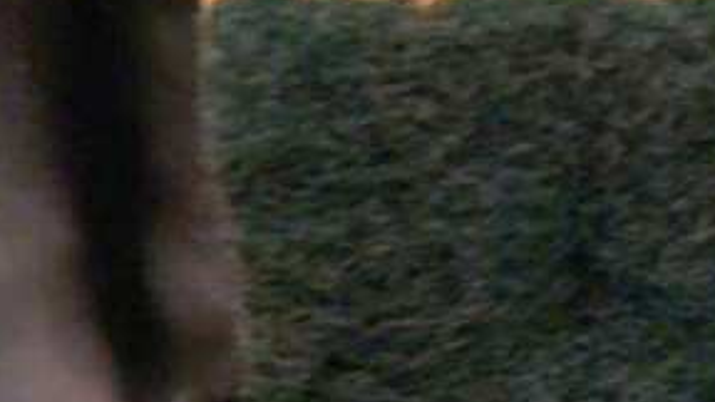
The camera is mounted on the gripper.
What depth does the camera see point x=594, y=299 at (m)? 0.061 meters.
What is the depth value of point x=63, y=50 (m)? 0.086 meters.
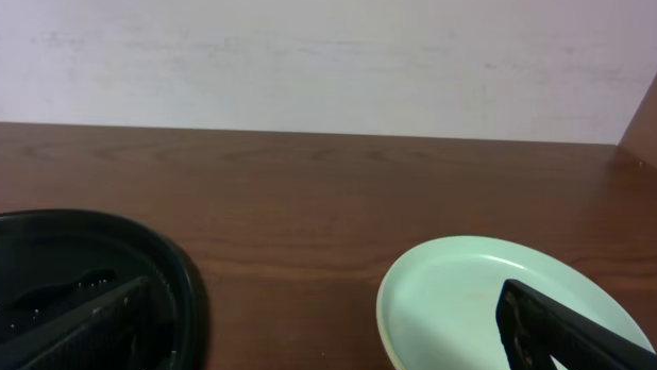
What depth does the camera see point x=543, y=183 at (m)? 0.487 meters.
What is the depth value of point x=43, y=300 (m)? 0.282 meters.
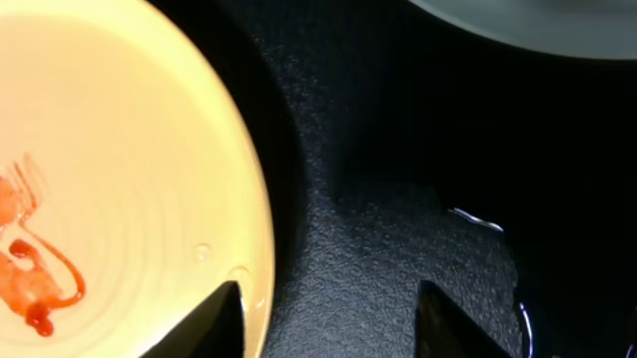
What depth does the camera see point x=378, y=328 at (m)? 0.140 meters.
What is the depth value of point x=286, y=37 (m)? 0.136 meters.
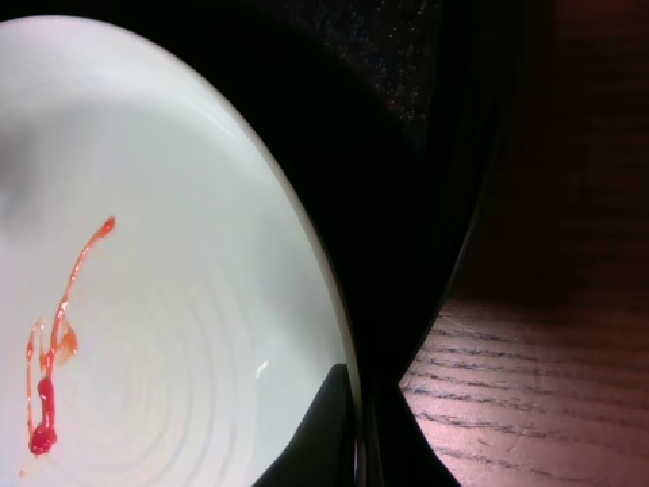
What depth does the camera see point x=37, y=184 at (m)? 0.147 meters.
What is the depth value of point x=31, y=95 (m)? 0.140 meters.
